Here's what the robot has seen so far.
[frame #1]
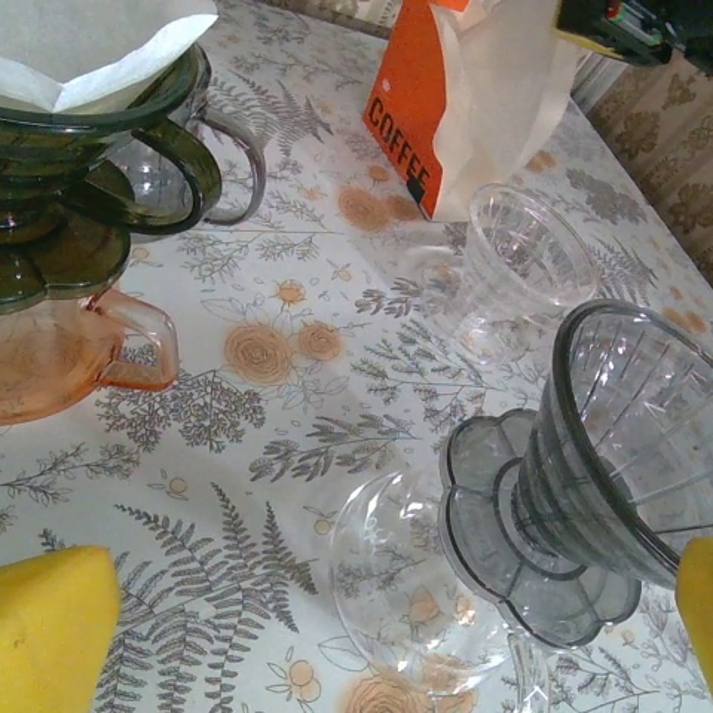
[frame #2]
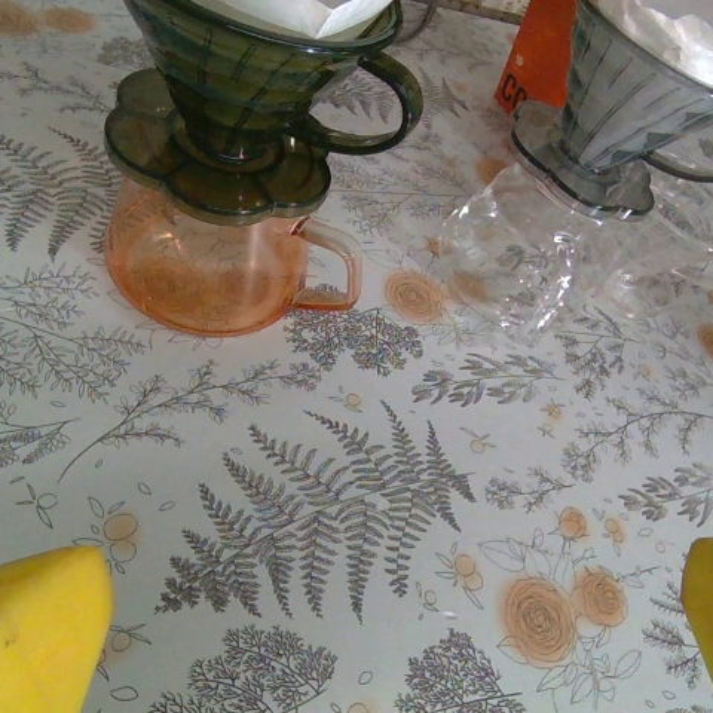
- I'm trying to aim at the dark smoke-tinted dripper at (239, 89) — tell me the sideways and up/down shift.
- 5.1 cm left and 6.8 cm up
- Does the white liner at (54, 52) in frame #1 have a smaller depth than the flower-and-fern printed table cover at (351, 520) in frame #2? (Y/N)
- Y
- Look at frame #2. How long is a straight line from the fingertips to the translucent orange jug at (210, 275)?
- 25.7 cm
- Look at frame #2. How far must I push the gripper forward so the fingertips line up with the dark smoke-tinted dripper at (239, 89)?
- 14.3 cm
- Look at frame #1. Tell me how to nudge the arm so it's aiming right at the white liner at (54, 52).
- 10.5 cm left and 7.9 cm up
